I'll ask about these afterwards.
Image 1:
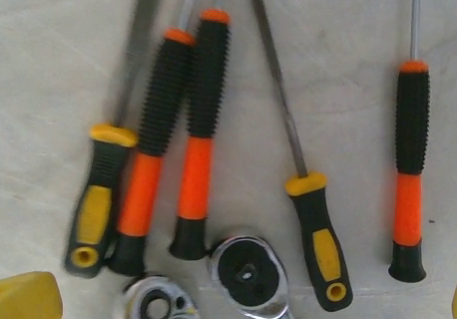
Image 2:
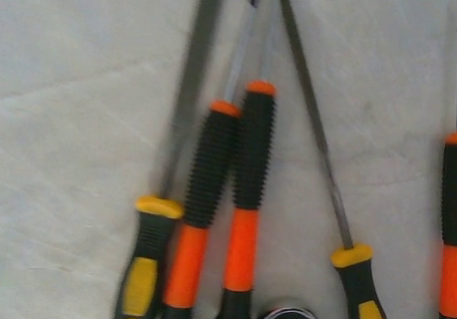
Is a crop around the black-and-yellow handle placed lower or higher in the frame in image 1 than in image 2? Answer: higher
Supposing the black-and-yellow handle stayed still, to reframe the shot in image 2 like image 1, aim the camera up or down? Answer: down
